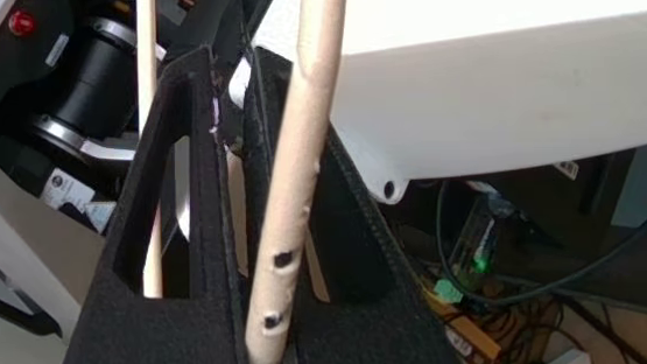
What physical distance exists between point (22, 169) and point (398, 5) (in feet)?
2.02

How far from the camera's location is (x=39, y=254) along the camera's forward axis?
0.82m

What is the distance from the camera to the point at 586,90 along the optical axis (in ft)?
1.04

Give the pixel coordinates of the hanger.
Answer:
[314,27]

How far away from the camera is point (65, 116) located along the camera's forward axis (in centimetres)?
84.9

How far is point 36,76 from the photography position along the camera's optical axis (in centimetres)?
80.3

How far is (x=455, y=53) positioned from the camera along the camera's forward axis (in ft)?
1.06

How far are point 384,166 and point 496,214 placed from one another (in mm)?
126

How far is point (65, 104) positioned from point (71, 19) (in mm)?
100

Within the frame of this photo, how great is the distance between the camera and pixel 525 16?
29.5 cm

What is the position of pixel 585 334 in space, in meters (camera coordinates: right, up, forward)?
(0.519, -0.304, 1.733)

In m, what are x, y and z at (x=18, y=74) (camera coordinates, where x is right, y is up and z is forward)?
(-0.335, 0.117, 0.787)

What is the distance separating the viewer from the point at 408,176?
452 mm

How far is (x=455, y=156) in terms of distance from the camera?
0.41 m

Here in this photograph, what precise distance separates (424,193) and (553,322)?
1.23 meters
